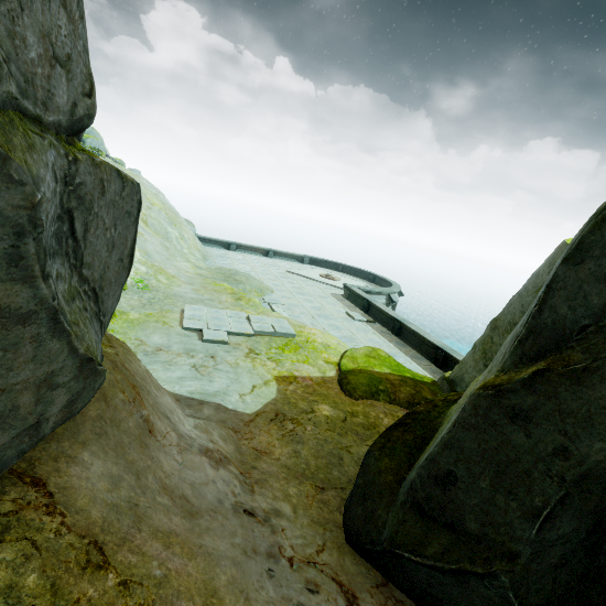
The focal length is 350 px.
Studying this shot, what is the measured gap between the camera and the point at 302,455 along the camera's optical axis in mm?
6812

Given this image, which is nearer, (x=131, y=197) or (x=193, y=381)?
(x=131, y=197)

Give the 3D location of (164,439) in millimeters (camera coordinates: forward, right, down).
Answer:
(4402, -1770, 1745)

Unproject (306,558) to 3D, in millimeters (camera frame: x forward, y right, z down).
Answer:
(4398, 47, 3314)

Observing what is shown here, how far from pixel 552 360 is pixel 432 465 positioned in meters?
1.78

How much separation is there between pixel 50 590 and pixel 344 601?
3.28 m

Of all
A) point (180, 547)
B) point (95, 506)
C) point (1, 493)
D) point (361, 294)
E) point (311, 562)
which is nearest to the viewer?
point (1, 493)

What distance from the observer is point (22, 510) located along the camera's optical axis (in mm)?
2457

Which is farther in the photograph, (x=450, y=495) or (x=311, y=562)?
(x=311, y=562)

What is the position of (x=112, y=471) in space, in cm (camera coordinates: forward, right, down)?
(337, -187, 166)

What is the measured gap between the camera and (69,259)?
2.69m

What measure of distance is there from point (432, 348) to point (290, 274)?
15.2 metres

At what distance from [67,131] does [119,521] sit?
3186 millimetres

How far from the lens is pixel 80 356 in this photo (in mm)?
2549

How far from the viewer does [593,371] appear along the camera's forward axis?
10.5ft

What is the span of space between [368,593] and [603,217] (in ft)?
16.6

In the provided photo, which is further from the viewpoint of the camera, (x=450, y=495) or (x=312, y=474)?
(x=312, y=474)

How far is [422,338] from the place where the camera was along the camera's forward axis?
16471 mm

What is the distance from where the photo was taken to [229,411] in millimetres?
7687

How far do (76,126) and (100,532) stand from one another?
10.4 feet

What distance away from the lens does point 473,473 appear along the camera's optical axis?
3.76 meters

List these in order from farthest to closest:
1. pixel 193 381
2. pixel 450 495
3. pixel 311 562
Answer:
1. pixel 193 381
2. pixel 311 562
3. pixel 450 495

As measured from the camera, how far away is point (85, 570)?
2.43 metres
